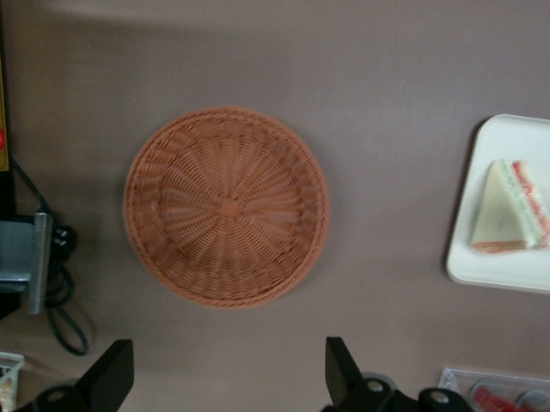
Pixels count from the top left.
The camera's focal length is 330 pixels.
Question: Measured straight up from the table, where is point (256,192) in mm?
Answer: ~16 mm.

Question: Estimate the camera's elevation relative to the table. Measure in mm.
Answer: ~519 mm.

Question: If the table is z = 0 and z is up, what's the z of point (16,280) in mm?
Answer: ~57 mm.

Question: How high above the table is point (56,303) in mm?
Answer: ~18 mm.

